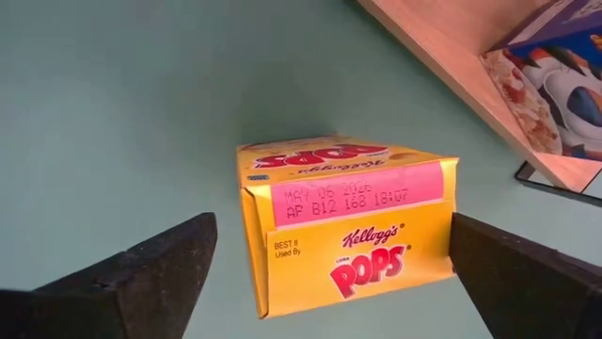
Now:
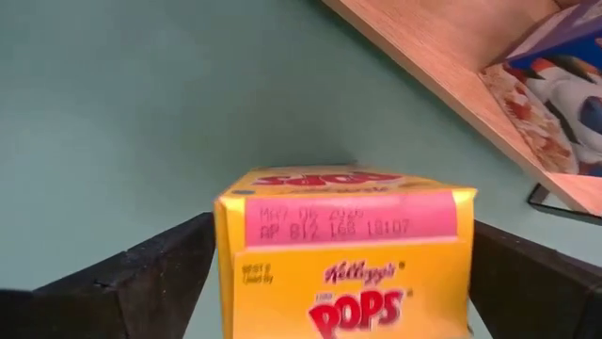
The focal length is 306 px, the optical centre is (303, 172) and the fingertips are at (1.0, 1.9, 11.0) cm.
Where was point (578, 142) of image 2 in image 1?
[564, 127]
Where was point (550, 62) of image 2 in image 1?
[547, 52]
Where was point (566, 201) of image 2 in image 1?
[550, 179]
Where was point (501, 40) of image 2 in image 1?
[503, 24]
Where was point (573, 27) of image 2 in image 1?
[571, 20]
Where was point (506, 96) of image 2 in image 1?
[504, 80]
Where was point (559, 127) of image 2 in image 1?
[549, 112]
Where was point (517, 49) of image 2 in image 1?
[518, 36]
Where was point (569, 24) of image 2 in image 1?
[568, 15]
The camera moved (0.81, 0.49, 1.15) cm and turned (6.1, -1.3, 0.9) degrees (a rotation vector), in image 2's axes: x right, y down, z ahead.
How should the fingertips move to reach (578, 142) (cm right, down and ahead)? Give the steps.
In image 1: (564, 127)
Lens distortion: small
Without the rotation = (564, 127) rotated by (-6.1, 1.3, -0.9) degrees = (573, 155)
Parallax in y = 155 - 142 = 13 px
Pixels from centre = 155 - 172 = -17 px
Depth = (focal length · move down - pixels from centre · move ahead) / parallax = (306 · 0.49 - (-17) · 1.15) / 13 = (149.94 - (-19.55)) / 13 = 169.49 / 13 = 13.0 cm
Right of the camera = (x - centre x) · depth / focal length = (578 - 303) · 13.0 / 306 = 11.7 cm
Down from the camera = (y - centre y) · depth / focal length = (142 - 172) · 13.0 / 306 = -1.3 cm
From the fingertips = (right, down, depth) - fingertips = (11.7, -1.3, 13.0) - (1.0, 1.9, 11.0) = (10.7, -3.2, 2.0) cm
Would the fingertips close on that exact spot? no
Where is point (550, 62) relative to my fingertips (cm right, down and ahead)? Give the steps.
In image 1: (547, 52)
Lens distortion: small
Without the rotation = (547, 52) rotated by (-6.1, 1.3, -0.9) degrees = (548, 83)
Parallax in y = 83 - 62 = 21 px
Pixels from centre = 83 - 172 = -89 px
Depth = (focal length · move down - pixels from centre · move ahead) / parallax = (306 · 0.49 - (-89) · 1.15) / 21 = (149.94 - (-102.35)) / 21 = 252.29 / 21 = 12.0 cm
Right of the camera = (x - centre x) · depth / focal length = (550 - 303) · 12.0 / 306 = 9.7 cm
Down from the camera = (y - centre y) · depth / focal length = (62 - 172) · 12.0 / 306 = -4.3 cm
From the fingertips = (right, down, depth) - fingertips = (9.7, -4.3, 12.0) - (1.0, 1.9, 11.0) = (8.7, -6.2, 1.0) cm
Would the fingertips close on that exact spot? no
